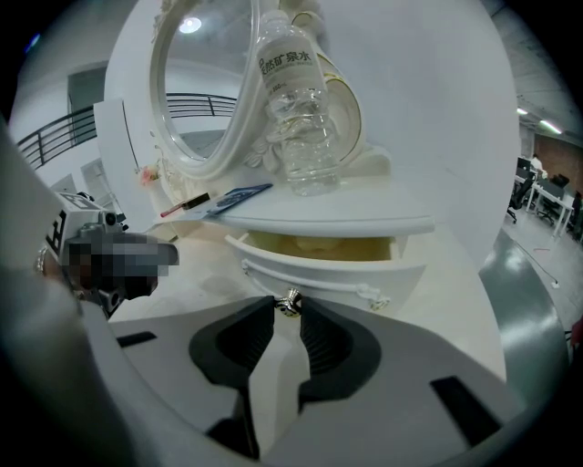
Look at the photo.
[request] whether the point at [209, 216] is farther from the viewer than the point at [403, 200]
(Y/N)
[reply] Y.
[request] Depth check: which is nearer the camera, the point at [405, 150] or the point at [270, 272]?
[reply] point at [270, 272]
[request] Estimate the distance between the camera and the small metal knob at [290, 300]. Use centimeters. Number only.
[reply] 10.2
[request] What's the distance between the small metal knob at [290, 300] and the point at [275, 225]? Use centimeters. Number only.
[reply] 6.2
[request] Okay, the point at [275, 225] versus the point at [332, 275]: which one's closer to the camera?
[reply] point at [332, 275]
